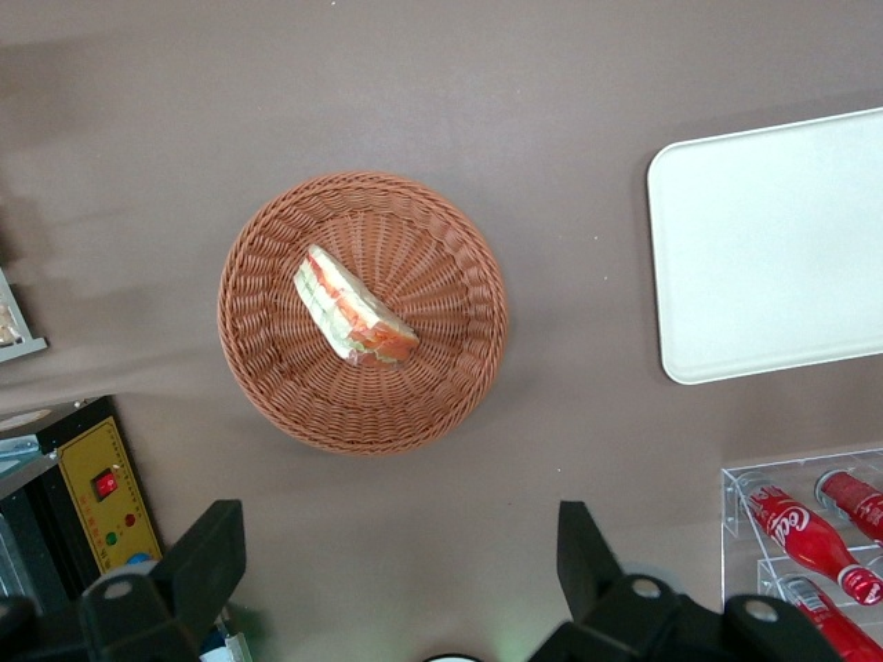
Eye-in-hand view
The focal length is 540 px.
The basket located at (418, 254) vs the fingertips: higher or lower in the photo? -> higher
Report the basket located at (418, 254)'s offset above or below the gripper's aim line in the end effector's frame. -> up: 7.2 cm
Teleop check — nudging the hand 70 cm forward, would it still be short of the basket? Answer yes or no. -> no
